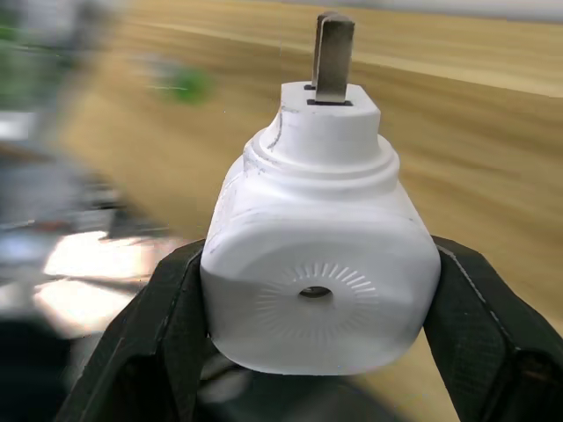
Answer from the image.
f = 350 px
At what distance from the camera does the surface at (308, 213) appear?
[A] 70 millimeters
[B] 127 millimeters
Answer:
[A]
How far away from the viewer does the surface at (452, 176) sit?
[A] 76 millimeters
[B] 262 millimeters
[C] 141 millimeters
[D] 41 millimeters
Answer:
[B]
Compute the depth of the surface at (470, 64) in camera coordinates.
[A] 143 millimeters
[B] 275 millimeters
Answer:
[B]
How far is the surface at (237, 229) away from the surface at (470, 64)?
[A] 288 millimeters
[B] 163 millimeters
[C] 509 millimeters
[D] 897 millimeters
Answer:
[A]
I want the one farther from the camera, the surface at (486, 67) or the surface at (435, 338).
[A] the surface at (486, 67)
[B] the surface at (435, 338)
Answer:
[A]
